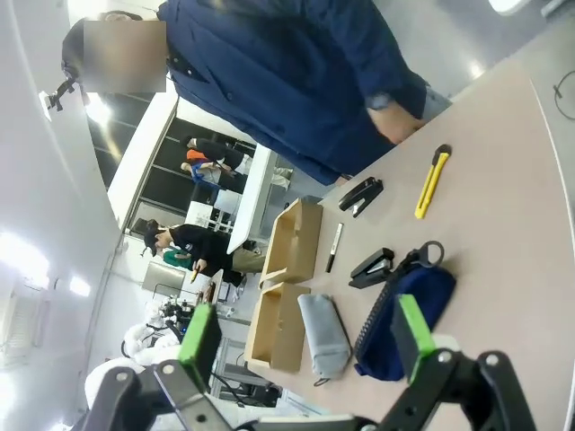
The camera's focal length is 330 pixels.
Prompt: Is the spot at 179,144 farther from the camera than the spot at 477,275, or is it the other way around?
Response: spot at 179,144

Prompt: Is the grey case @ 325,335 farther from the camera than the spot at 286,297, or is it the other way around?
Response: spot at 286,297

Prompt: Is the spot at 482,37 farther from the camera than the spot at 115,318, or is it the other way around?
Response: spot at 115,318

